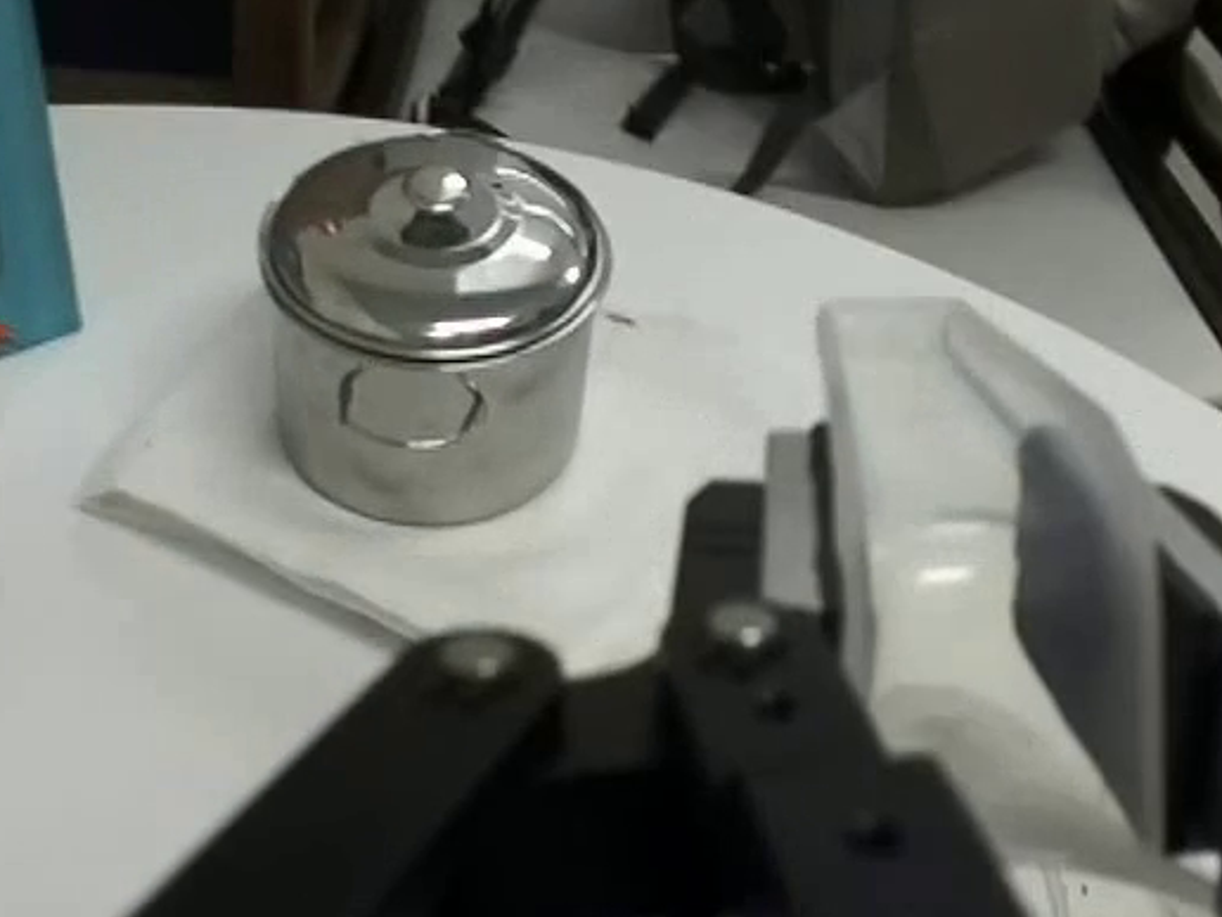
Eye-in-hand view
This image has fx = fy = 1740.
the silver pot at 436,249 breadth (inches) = 3.4
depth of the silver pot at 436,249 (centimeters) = 46.2
